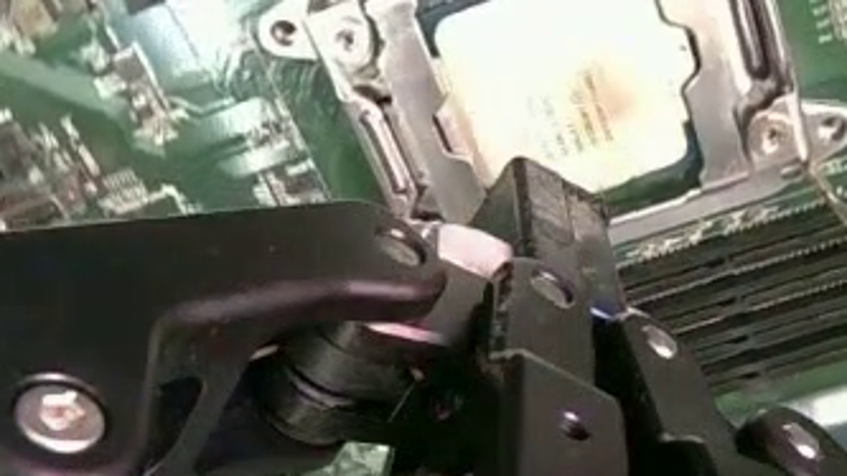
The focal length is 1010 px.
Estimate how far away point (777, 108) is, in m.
0.20
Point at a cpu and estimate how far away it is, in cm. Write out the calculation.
Pixel: (563, 80)
Edges: (455, 109), (692, 54)
Span in pixels = √((692 - 455)² + (109 - 54)²) = 243 px
Physical span ≈ 4.6 cm
Distance = focal length × physical span / span in pixels = 1010 × 4.6 / 243 = 19.1 cm
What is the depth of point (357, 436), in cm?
11.5
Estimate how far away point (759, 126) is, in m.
0.20
